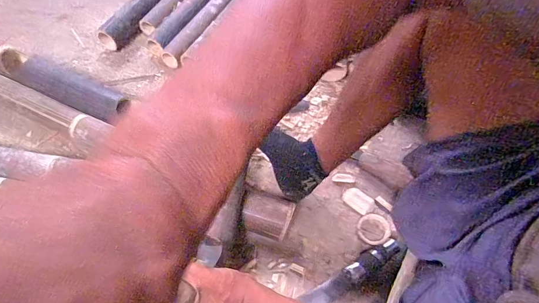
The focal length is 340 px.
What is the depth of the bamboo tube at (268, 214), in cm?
66.7
